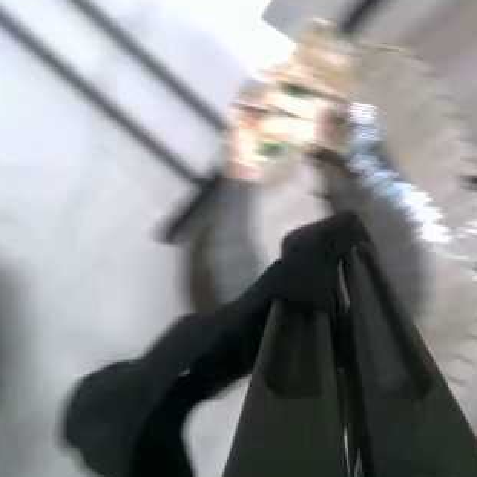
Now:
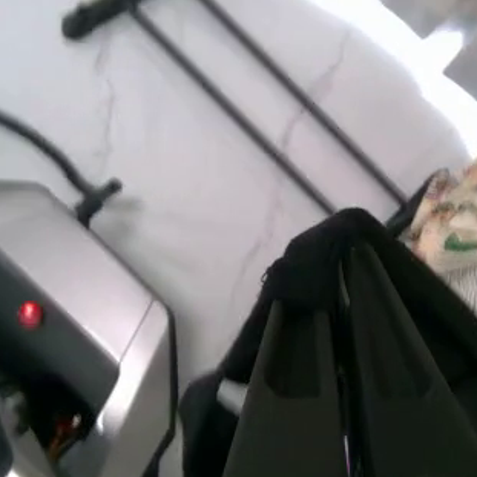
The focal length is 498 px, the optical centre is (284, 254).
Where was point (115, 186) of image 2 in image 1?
out of view
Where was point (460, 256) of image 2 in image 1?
[276, 162]
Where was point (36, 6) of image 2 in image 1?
out of view
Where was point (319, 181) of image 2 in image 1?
[146, 124]
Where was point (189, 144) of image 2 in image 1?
out of view
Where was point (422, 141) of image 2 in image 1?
[249, 81]
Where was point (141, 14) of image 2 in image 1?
out of view
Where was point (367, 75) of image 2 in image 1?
[186, 14]
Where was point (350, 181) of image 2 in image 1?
[179, 123]
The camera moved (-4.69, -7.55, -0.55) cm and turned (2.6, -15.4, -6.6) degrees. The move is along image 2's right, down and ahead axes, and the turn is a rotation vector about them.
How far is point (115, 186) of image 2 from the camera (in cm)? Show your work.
Same point in image 1: out of view, so can't triangulate
Depth by eye ≈ 77.0 cm
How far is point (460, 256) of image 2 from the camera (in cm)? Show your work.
Same point in image 1: (276, 162)
Lens distortion: small
Corrected for the turn = (276, 162) rotated by (-2.6, 15.4, 6.6) degrees = (422, 190)
Disparity in y = 190 - 256 = -66 px
Pixels from centre = 190 - 254 = -64 px
Depth = (focal length × move down - pixels from centre × move ahead) / disparity = (498 × (-7.55) - (-64) × (-0.55)) / (-66) = (-3759.9 - 35.2) / (-66) = -3795.1 / (-66) = 57.5 cm
